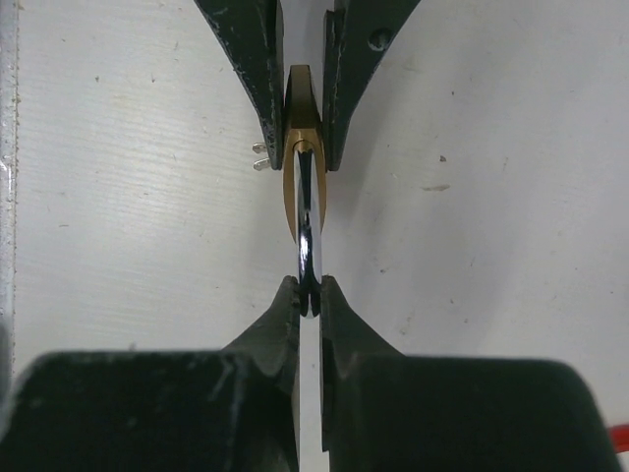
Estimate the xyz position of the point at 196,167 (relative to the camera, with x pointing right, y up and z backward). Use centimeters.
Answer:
(-6.5, 3.8, -20.7)

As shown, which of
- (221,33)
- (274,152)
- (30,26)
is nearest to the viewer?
(221,33)

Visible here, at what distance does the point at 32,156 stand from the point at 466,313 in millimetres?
260

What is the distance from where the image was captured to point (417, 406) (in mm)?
32

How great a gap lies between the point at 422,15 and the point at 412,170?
0.077 metres

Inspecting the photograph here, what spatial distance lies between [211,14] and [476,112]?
0.151 metres

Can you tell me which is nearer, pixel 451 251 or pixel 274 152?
pixel 274 152

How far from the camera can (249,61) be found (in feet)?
0.380

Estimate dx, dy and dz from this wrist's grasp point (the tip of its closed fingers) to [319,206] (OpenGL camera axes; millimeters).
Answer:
(3, 31, -4)

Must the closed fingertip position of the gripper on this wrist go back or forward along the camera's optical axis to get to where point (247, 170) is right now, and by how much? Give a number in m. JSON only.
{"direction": "forward", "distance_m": 0.058}

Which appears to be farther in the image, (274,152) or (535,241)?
(535,241)

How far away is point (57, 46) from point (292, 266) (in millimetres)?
166

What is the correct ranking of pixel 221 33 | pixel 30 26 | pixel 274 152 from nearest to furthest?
pixel 221 33 → pixel 274 152 → pixel 30 26

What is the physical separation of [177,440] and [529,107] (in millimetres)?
227

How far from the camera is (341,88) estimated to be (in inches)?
4.90

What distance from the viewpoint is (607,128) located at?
203 mm

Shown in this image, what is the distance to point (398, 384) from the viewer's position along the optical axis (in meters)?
0.033

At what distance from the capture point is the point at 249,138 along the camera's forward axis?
20.3cm

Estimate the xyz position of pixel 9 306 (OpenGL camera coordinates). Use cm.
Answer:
(-18.3, -4.0, -22.6)

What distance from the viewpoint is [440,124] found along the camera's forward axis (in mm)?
202

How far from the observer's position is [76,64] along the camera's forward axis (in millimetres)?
194

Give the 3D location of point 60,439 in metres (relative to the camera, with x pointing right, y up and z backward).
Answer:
(-0.020, -0.016, -0.030)

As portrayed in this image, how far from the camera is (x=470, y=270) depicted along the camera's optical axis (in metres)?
0.221

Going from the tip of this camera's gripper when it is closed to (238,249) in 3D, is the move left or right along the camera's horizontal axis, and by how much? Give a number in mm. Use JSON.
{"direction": "left", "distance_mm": 43}

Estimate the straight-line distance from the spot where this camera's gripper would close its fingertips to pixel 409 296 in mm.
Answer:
95

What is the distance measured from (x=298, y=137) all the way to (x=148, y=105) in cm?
10.2

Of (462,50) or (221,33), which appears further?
(462,50)
